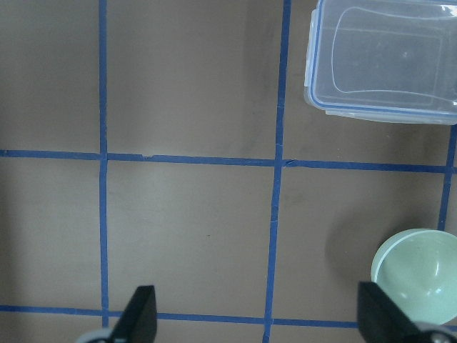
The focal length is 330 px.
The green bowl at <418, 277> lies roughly 42.2 centimeters from the fingertips.
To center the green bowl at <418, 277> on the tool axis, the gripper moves 25.9 centimeters to the right and 13.0 centimeters down.
